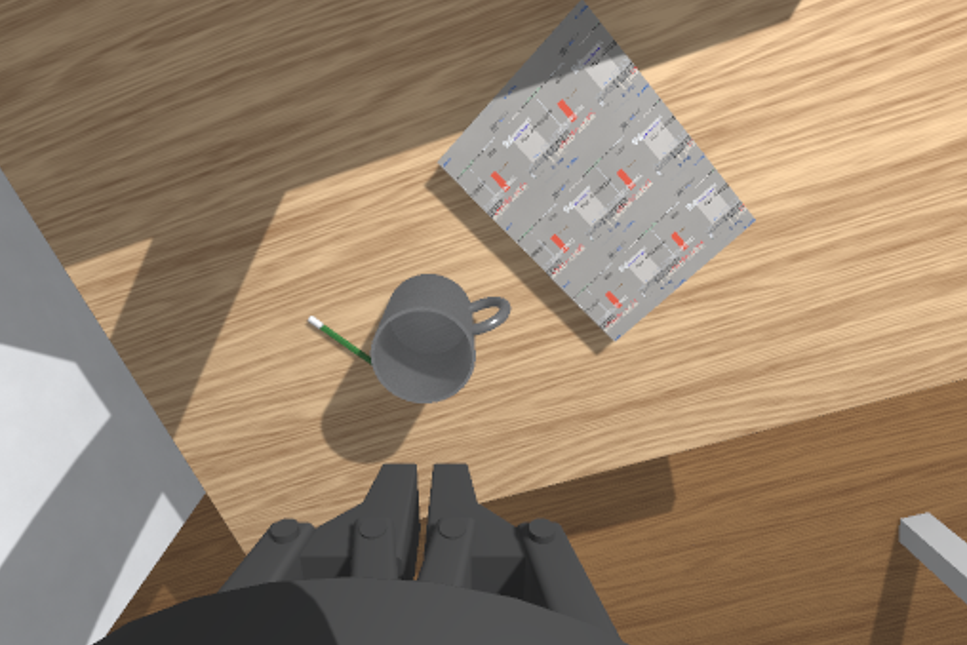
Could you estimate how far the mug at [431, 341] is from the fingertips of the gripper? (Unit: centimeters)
Around 41.2 cm to the mug at [431, 341].
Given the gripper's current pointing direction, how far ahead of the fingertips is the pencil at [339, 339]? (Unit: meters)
Looks like 0.388 m.
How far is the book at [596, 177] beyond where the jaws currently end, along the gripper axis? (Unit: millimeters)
The book at [596, 177]: 381 mm.
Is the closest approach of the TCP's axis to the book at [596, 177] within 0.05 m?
No
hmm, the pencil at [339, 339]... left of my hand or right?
I'm going with left.
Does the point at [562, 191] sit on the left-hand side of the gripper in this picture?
No
